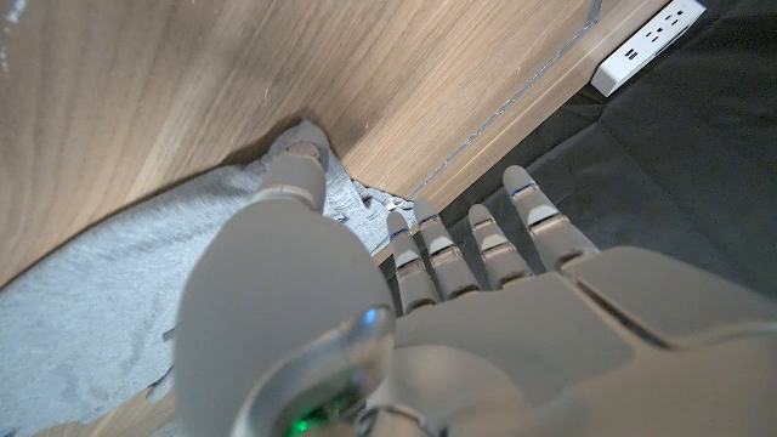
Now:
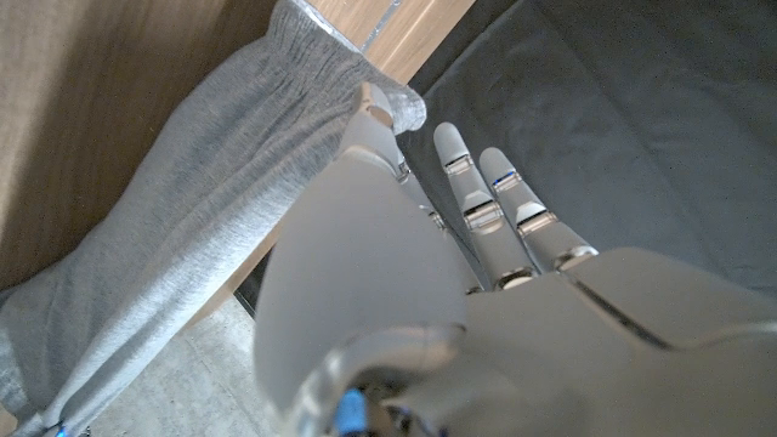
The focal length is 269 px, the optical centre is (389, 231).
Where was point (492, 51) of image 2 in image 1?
[559, 170]
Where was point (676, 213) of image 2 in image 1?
out of view
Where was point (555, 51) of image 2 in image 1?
[632, 178]
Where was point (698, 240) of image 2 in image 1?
out of view
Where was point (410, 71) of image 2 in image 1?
[471, 180]
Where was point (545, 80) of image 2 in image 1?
[621, 205]
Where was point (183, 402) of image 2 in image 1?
out of view
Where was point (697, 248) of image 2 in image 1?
out of view
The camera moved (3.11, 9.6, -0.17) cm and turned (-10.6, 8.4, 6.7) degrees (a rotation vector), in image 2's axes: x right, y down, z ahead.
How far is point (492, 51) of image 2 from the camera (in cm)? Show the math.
Match in image 1: (559, 170)
Lens distortion: small, but non-square pixels can throw off triangulation
Estimated depth ≈ 58.6 cm
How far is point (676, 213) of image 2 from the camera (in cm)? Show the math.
Match in image 1: out of view, so can't triangulate
Estimated depth ≈ 54.3 cm
